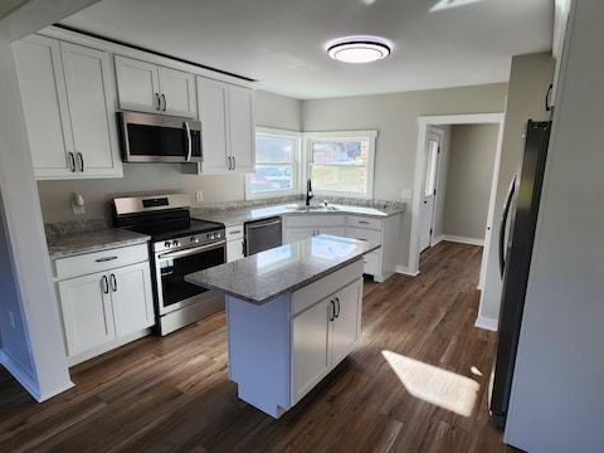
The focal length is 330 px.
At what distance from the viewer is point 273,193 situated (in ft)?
15.7

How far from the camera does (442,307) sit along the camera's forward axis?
3.51 meters

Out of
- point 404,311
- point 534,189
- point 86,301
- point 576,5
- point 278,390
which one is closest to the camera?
point 576,5

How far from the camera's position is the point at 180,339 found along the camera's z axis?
9.74ft

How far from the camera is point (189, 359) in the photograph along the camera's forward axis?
8.80 ft

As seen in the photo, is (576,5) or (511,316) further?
(511,316)

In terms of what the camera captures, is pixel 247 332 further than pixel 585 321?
Yes

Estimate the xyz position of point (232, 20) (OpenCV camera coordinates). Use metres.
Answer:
(-0.44, -1.32, 2.18)

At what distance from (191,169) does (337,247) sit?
1.92m

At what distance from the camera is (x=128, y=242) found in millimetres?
2669

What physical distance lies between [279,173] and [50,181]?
273cm

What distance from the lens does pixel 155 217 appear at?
10.8 feet

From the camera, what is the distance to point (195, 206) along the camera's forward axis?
3.81 metres

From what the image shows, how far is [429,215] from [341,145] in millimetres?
2098

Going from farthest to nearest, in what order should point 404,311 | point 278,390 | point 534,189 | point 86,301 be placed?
point 404,311 > point 86,301 > point 278,390 > point 534,189

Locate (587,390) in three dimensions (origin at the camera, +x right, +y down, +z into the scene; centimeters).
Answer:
(135, 78, 148)

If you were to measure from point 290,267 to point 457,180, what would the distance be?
5230 mm

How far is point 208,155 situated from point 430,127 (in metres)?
2.82

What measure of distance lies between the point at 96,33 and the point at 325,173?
3.18 m

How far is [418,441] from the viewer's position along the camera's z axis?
6.06ft

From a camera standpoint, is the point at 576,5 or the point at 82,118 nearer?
the point at 576,5

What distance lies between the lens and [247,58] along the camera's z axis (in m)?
2.98

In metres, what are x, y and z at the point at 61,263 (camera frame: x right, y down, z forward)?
(-1.62, 0.25, 2.37)
